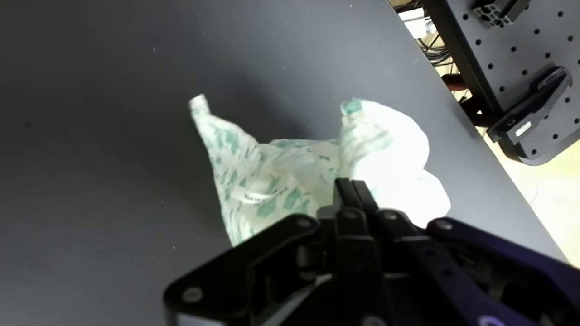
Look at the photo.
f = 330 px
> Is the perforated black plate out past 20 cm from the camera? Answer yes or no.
yes
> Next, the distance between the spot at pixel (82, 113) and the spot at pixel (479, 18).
approx. 42.2 cm
